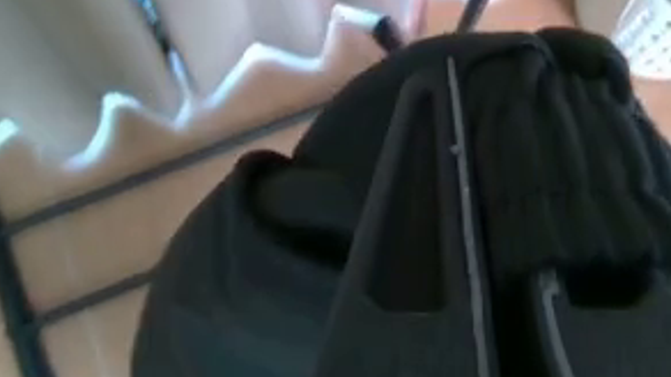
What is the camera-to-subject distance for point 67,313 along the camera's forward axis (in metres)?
1.310

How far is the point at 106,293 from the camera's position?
4.318ft

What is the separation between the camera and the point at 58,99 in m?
1.196

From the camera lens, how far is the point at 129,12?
96.6cm

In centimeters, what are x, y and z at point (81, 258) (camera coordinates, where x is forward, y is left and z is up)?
(133.7, 42.1, -11.3)

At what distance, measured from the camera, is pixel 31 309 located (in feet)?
4.306

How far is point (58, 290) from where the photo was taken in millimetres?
1324

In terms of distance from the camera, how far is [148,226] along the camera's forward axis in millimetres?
1351

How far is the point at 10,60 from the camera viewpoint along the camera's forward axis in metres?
1.018

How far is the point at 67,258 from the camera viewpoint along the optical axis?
1.337 metres
